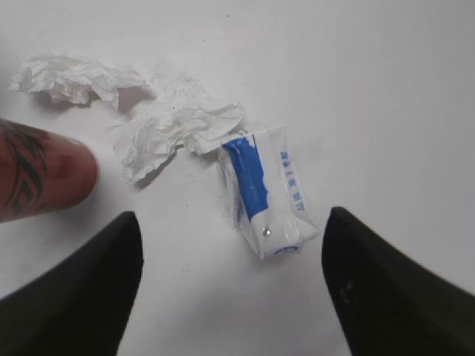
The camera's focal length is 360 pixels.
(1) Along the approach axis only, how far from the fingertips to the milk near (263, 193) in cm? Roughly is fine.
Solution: 6
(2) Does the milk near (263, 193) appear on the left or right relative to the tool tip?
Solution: right
